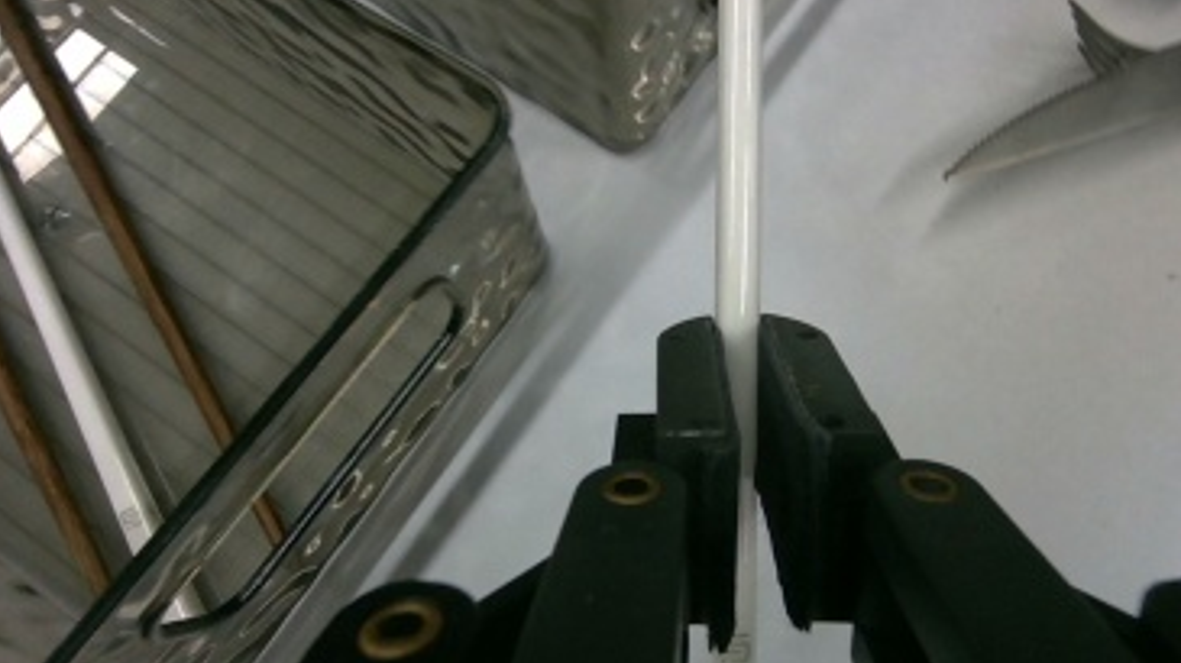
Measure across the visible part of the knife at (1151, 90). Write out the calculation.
Real size ≈ 1.8 cm
Endpoints: (1142, 58), (1159, 114)
Size in pixels = √((1159 - 1142)² + (114 - 58)²) = 59 px
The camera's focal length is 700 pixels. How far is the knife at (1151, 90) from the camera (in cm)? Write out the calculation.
Depth = focal length × real size / size in pixels = 700 × 1.8 / 59 = 21.4 cm
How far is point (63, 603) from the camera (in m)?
0.177
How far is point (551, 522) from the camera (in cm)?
19.0
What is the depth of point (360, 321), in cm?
12.6
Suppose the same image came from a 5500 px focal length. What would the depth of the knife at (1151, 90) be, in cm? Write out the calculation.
Depth = focal length × real size / size in pixels = 5500 × 1.8 / 59 = 167.8 cm
